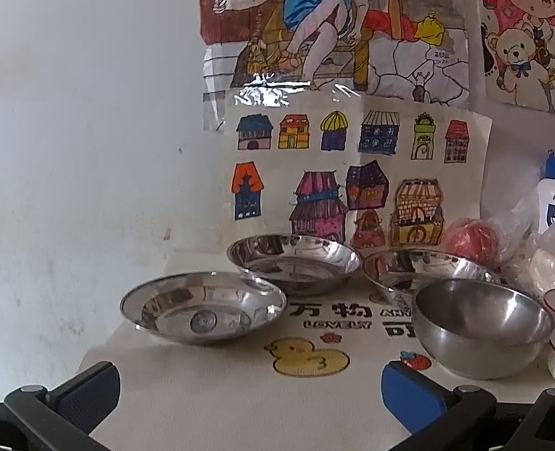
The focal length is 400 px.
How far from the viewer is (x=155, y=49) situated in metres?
0.517

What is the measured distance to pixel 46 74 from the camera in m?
0.527

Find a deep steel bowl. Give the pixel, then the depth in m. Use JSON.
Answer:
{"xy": [482, 327], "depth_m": 0.318}

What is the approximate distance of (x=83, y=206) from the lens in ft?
1.892

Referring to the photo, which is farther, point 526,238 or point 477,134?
point 477,134

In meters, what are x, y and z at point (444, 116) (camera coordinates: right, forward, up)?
(0.236, 0.525, 0.157)

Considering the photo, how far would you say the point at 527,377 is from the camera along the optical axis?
26.8cm

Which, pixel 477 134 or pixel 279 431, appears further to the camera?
pixel 477 134

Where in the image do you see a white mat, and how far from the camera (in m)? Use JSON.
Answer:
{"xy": [224, 414], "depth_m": 0.251}

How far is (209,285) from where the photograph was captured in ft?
1.435

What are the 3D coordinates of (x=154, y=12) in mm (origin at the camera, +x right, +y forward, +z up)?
(-168, 504, 309)

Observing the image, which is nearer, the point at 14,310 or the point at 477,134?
the point at 477,134

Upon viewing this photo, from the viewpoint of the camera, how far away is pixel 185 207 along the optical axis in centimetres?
57.1

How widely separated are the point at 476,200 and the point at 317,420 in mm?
439

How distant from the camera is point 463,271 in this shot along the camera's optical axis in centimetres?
46.0

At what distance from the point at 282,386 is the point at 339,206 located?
0.319 meters

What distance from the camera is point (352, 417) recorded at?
24.9 centimetres

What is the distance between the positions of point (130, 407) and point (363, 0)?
1.806 ft

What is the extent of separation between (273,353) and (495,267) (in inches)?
13.25
